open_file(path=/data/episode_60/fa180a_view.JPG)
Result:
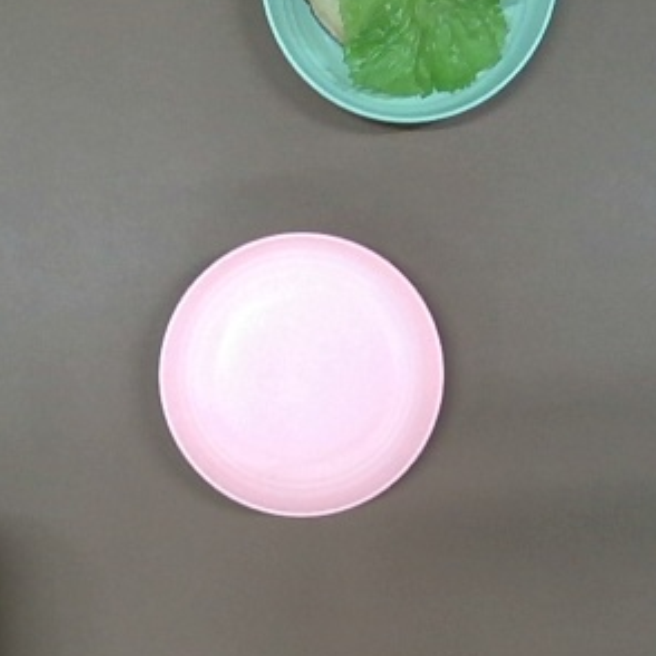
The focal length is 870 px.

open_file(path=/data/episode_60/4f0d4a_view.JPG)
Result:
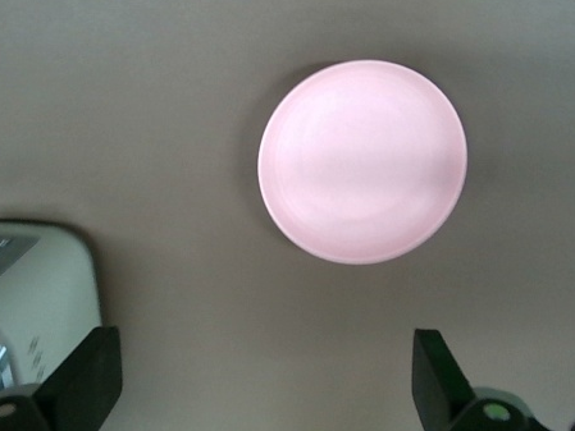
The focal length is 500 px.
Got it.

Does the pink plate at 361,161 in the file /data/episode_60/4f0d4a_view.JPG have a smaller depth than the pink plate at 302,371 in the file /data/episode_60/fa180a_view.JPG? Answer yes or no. Yes
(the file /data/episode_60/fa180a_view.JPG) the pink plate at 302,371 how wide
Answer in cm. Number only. 20.3
